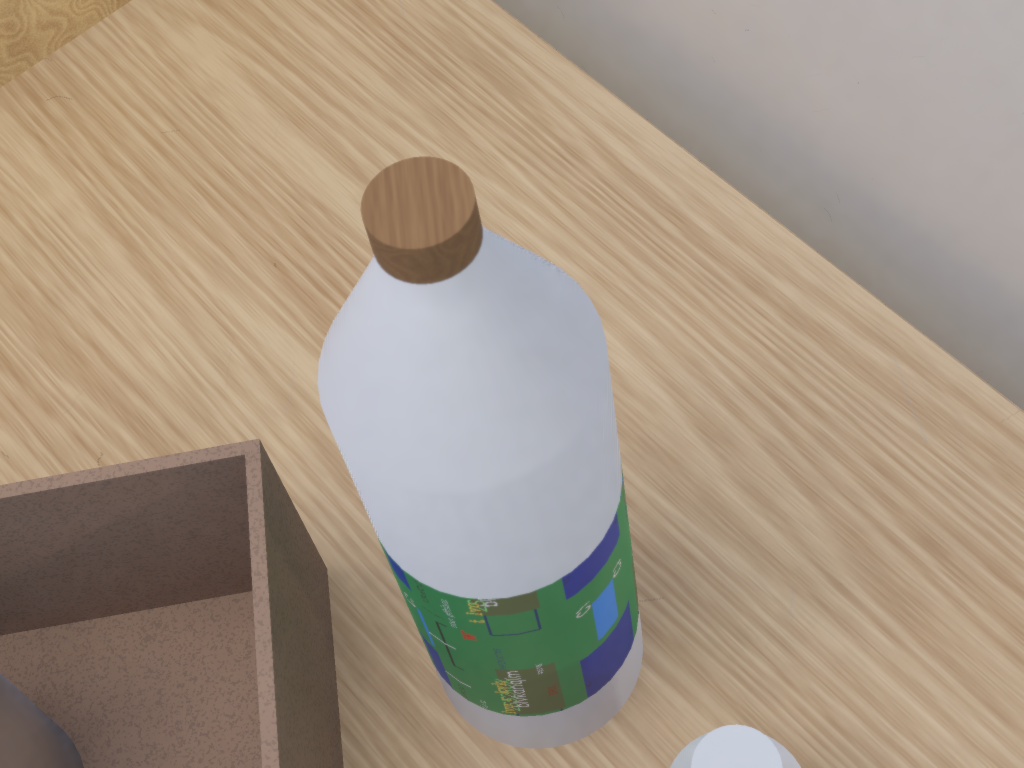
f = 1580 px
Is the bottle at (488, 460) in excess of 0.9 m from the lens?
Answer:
No
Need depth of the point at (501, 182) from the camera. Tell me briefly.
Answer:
That's 0.806 m.
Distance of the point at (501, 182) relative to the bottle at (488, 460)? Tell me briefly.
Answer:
I'd say 0.378 m.
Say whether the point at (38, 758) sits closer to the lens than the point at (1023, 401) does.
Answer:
Yes
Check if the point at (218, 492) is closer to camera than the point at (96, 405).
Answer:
Yes
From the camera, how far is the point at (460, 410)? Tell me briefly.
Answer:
The camera is 0.439 m from the point at (460, 410).
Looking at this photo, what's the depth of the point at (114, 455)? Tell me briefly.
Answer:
Around 0.748 m.
